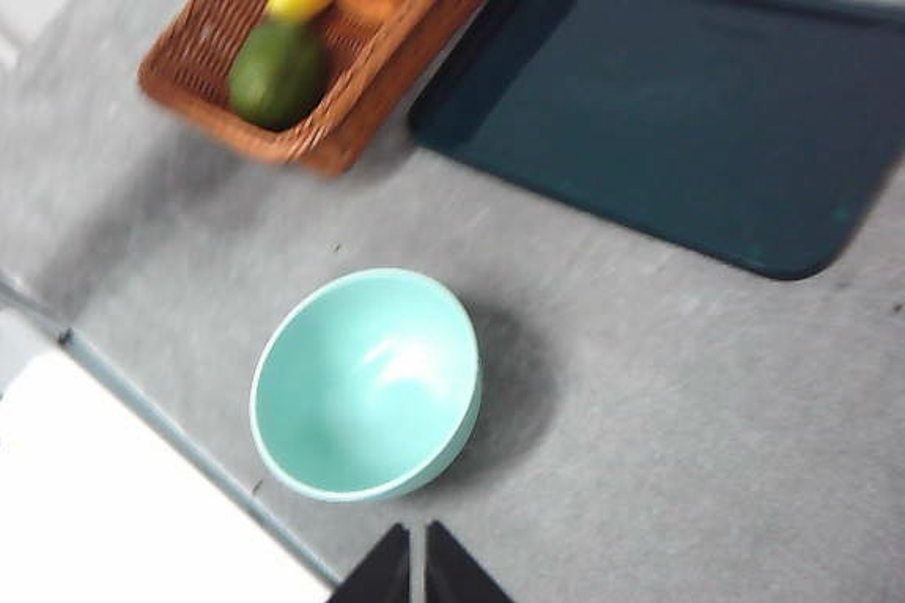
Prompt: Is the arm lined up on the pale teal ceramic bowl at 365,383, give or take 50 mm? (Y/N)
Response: N.

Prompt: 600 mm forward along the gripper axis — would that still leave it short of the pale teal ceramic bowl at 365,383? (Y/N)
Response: N.

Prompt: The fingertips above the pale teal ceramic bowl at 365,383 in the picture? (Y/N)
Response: N.

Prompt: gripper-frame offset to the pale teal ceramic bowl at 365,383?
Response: 27 mm to the left; 76 mm down; 266 mm forward.

